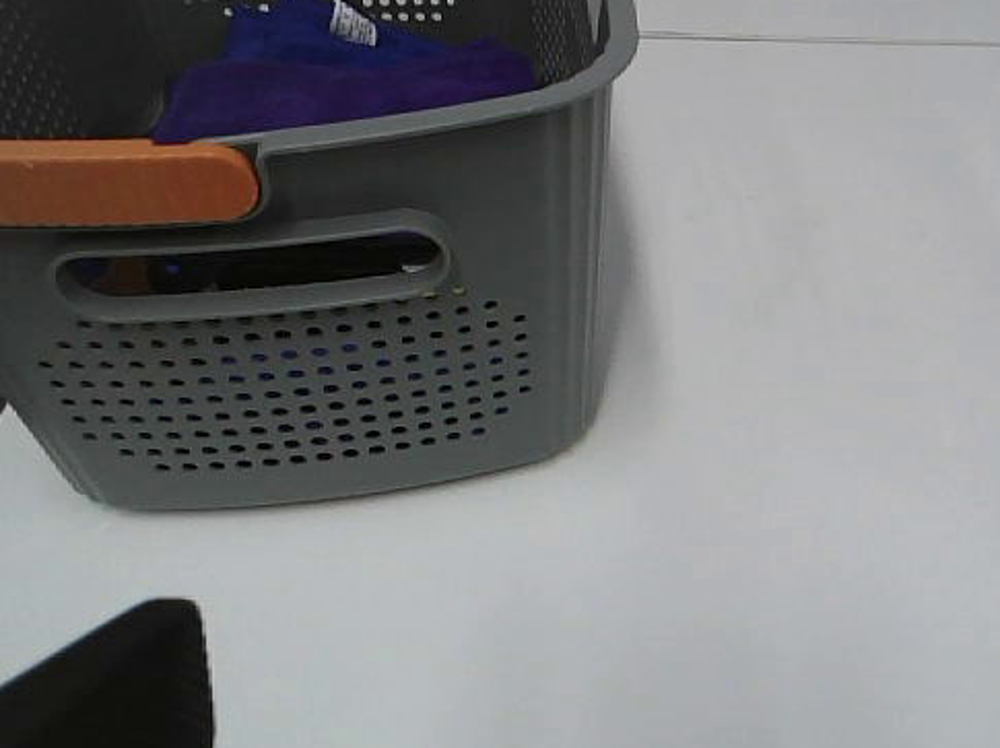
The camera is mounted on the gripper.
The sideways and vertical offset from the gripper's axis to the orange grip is 13.3 centimetres to the left and 3.0 centimetres up.
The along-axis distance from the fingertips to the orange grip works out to 17.5 centimetres.
